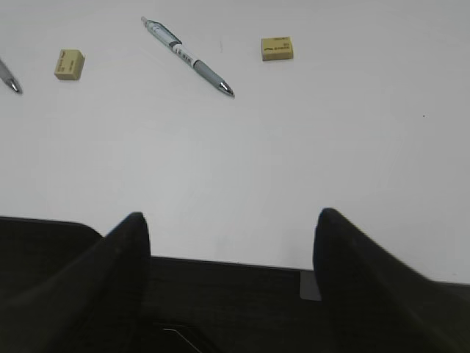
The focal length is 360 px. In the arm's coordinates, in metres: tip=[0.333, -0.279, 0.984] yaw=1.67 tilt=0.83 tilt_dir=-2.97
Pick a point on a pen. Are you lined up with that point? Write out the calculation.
Pen: pixel (158, 31)
Going straight down, the gripper lands at: (255, 307)
Offset right in the picture ≈ -0.093 m
Offset up in the picture ≈ 0.272 m
Picture right, in the arm's axes = (cos(yaw), sin(yaw)) = (cos(1.67), sin(1.67)) = (-0.099, 0.995)
Picture up, in the arm's axes = (-sin(yaw), cos(yaw)) = (-0.995, -0.099)
Move = offset right × picture right + offset up × picture up = -0.093 × (-0.099, 0.995) + 0.272 × (-0.995, -0.099) = (-0.261, -0.119) m
Goal = tip + move = (0.333, -0.279) + (-0.261, -0.119) = (0.072, -0.398) m
Length of the move = √((-0.261)² + (-0.119)²) = 0.287 m
Lined up (within 0.02 m)? 0.287 ≥ 0.02, so no
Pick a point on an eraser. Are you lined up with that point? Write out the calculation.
Eraser: pixel (69, 66)
Going straight down, the gripper lands at: (255, 307)
Offset right in the picture ≈ -0.185 m
Offset up in the picture ≈ 0.225 m
Picture right, in the arm's axes = (cos(yaw), sin(yaw)) = (cos(1.67), sin(1.67)) = (-0.099, 0.995)
Picture up, in the arm's axes = (-sin(yaw), cos(yaw)) = (-0.995, -0.099)
Move = offset right × picture right + offset up × picture up = -0.185 × (-0.099, 0.995) + 0.225 × (-0.995, -0.099) = (-0.206, -0.206) m
Goal = tip + move = (0.333, -0.279) + (-0.206, -0.206) = (0.127, -0.485) m
Length of the move = √((-0.206)² + (-0.206)²) = 0.291 m
Lined up (within 0.02 m)? 0.291 ≥ 0.02, so no
